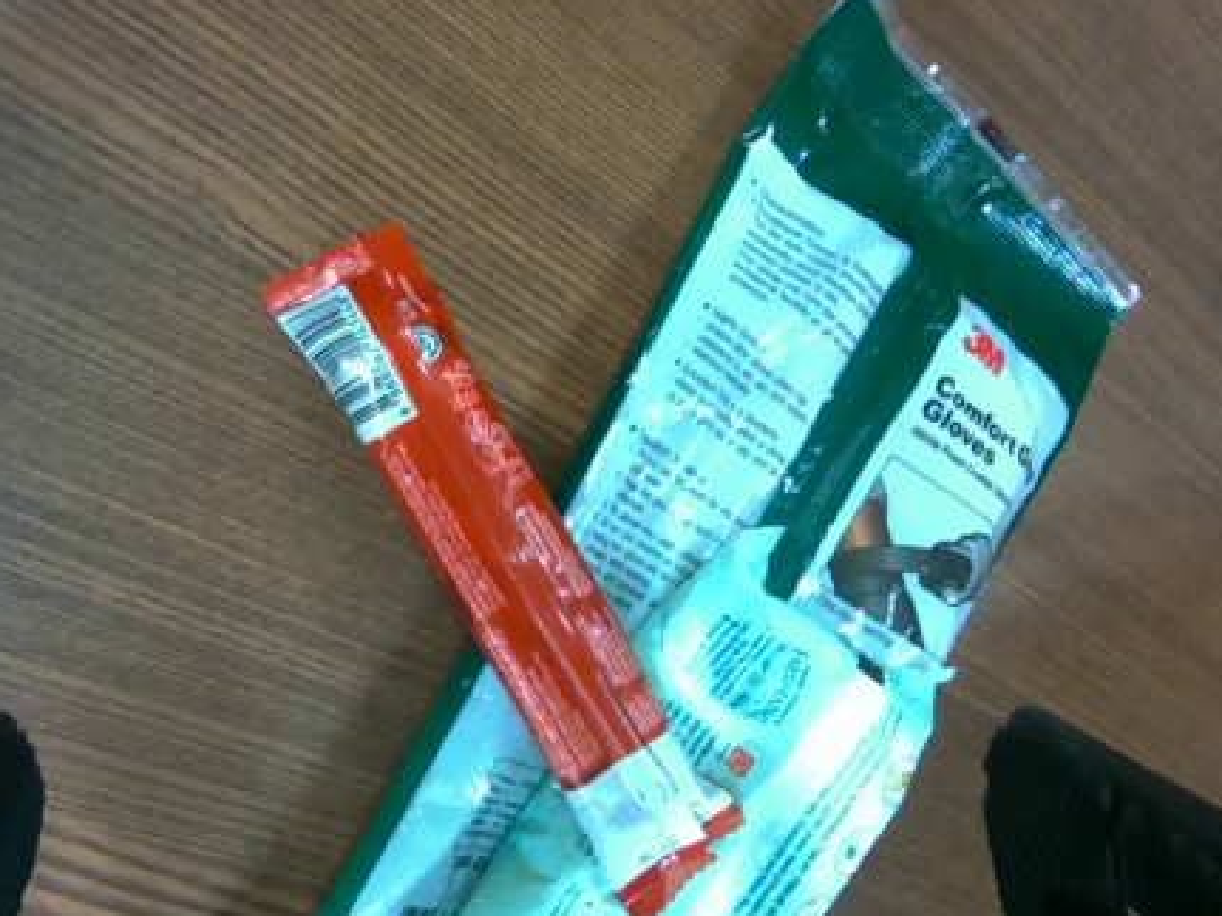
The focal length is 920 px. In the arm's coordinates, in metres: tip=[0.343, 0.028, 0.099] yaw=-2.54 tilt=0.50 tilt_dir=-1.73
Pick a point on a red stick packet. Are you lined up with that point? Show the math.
Red stick packet: pixel (355, 307)
Where the gripper would land: (329, 543)
Gap right in the picture ≈ 0.004 m
Gap up in the picture ≈ 0.050 m
Picture right, in the arm's axes = (cos(yaw), sin(yaw)) = (cos(-2.54), sin(-2.54)) = (-0.824, -0.566)
Picture up, in the arm's axes = (-sin(yaw), cos(yaw)) = (0.566, -0.824)
Move = gap right × picture right + gap up × picture up = 0.004 × (-0.824, -0.566) + 0.050 × (0.566, -0.824) = (0.025, -0.043) m
Goal = tip + move = (0.343, 0.028) + (0.025, -0.043) = (0.368, -0.015) m
Distance to move = √(0.025² + (-0.043)²) = 0.050 m
Lined up (within 0.02 m)? 0.050 ≥ 0.02, so no
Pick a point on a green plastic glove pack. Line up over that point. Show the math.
Green plastic glove pack: pixel (829, 435)
Where the gripper would land: (329, 543)
Gap right in the picture ≈ 0.122 m
Gap up in the picture ≈ 0.022 m
Picture right, in the arm's axes = (cos(yaw), sin(yaw)) = (cos(-2.54), sin(-2.54)) = (-0.824, -0.566)
Picture up, in the arm's axes = (-sin(yaw), cos(yaw)) = (0.566, -0.824)
Move = gap right × picture right + gap up × picture up = 0.122 × (-0.824, -0.566) + 0.022 × (0.566, -0.824) = (-0.088, -0.087) m
Goal = tip + move = (0.343, 0.028) + (-0.088, -0.087) = (0.255, -0.059) m
Distance to move = √((-0.088)² + (-0.087)²) = 0.124 m
Lined up already (within 0.02 m)? 0.124 ≥ 0.02, so no
